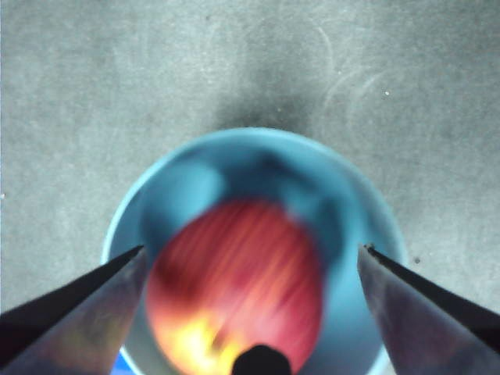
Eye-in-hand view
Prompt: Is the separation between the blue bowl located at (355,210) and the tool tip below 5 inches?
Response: Yes.

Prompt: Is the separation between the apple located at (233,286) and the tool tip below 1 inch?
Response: Yes.

